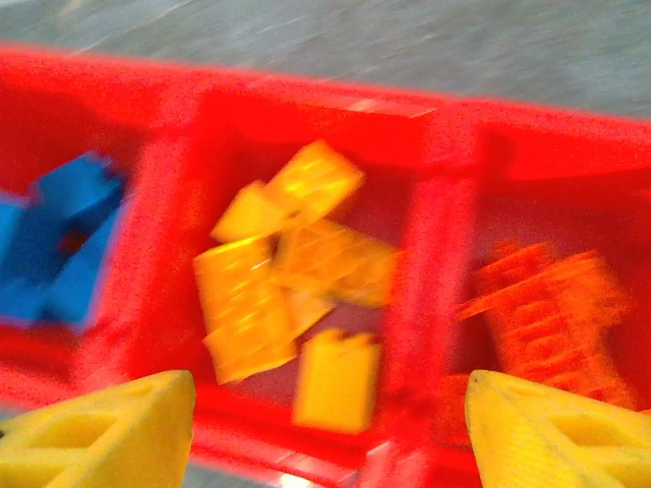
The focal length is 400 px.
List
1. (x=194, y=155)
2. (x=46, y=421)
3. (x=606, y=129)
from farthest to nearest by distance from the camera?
(x=194, y=155), (x=606, y=129), (x=46, y=421)

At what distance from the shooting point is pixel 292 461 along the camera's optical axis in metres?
0.17

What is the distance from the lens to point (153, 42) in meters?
0.29

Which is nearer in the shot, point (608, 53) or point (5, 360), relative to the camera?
point (5, 360)

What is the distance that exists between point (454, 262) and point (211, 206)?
0.12 m

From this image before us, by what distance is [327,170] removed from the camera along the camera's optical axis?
0.664ft

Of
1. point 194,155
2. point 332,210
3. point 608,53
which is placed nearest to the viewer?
point 194,155

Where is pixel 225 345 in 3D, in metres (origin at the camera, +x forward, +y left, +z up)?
(0.191, 0.050, -0.050)

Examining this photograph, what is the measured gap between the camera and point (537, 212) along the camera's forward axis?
0.22 meters

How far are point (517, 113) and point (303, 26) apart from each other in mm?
178

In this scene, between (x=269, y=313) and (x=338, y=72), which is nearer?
(x=269, y=313)

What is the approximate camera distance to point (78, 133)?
253 mm

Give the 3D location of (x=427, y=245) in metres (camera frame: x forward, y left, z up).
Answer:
(0.152, -0.037, -0.002)

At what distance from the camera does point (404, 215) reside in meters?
0.23

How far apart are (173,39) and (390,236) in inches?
8.41

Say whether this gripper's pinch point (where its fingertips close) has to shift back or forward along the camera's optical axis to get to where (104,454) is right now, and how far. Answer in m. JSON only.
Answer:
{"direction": "back", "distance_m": 0.035}

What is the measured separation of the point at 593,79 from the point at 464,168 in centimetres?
15.4

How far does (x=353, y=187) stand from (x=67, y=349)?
19.7cm

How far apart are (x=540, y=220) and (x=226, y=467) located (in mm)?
208

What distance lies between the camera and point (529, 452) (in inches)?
2.62

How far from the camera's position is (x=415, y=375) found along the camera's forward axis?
0.14 metres

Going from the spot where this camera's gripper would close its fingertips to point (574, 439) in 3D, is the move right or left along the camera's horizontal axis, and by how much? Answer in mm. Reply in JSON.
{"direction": "right", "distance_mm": 44}

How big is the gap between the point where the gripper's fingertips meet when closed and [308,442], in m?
0.10

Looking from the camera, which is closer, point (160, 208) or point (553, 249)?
point (160, 208)

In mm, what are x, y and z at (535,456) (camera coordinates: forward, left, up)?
(64, -34, -35)

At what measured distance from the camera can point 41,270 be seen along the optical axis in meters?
0.21

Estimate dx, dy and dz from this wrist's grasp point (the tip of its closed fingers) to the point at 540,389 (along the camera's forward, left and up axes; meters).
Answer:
(-0.014, -0.042, 0.005)
